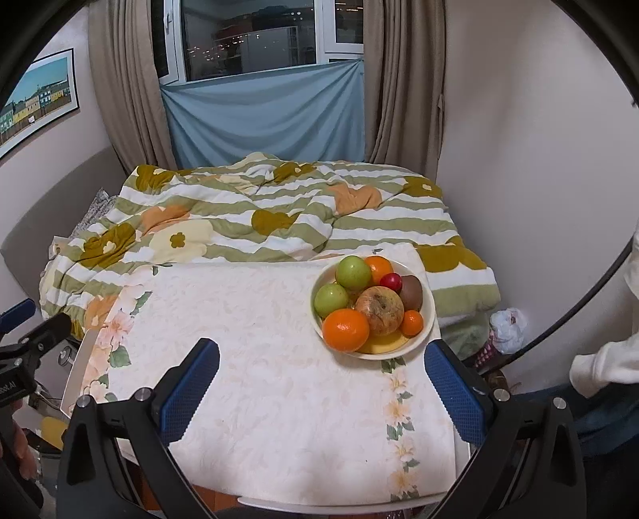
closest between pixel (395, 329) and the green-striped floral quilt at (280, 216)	pixel (395, 329)
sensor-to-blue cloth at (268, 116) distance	51 inches
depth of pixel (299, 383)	12 inches
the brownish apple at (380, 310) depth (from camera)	12 inches
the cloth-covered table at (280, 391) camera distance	12 inches
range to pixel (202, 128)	51 inches
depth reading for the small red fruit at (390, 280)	14 inches
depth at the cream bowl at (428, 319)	13 inches
